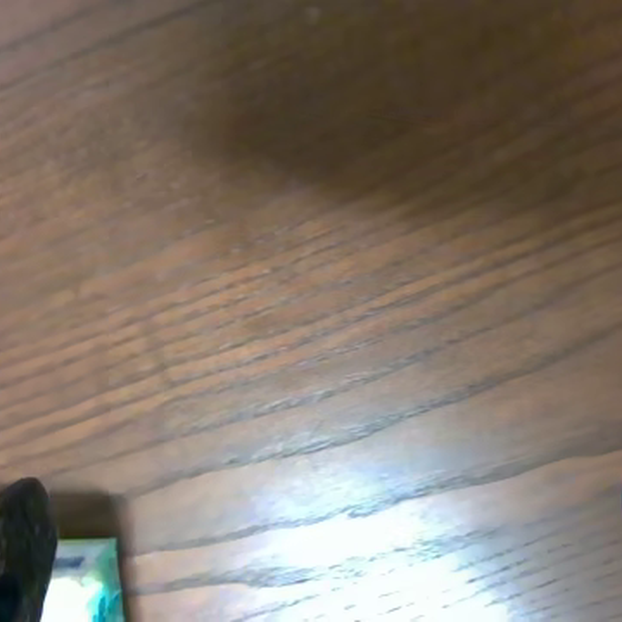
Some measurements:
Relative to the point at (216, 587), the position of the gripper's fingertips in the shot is higher.
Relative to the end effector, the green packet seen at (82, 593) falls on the left.
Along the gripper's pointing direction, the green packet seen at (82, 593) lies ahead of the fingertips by 52 mm.
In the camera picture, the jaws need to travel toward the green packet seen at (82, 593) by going down.
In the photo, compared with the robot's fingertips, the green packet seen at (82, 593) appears lower.
